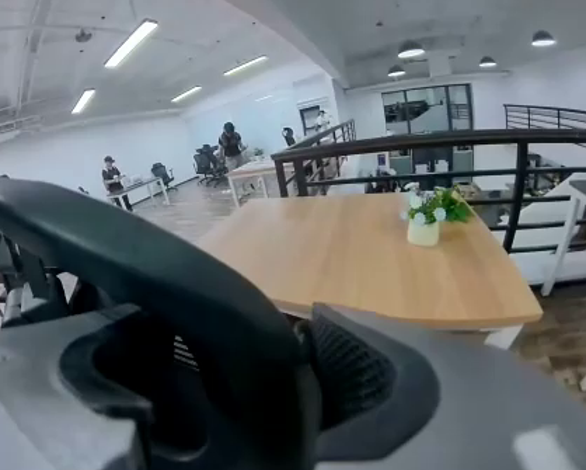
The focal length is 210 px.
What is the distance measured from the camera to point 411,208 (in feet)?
2.180

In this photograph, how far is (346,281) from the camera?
62.7 centimetres

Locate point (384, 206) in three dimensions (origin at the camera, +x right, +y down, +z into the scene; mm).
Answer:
(437, -121, 996)

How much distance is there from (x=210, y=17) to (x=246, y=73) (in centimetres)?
221.0

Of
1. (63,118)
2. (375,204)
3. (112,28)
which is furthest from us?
(63,118)

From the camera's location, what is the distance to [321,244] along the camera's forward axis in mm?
811

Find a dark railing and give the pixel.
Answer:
[494,138]

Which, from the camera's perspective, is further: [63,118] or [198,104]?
[198,104]

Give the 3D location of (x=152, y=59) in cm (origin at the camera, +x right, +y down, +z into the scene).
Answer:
(-310.7, -403.2, 311.2)

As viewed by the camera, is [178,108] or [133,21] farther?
[178,108]

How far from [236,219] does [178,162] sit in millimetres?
5608

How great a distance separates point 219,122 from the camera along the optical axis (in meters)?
5.132

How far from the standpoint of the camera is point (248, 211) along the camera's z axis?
1245mm

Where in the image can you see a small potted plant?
(428, 215)

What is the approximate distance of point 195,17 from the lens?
91.01 inches

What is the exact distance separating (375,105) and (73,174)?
30.738 feet

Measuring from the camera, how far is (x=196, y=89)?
4656 mm

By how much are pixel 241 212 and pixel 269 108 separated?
506.9 centimetres

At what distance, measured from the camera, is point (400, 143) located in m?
1.169
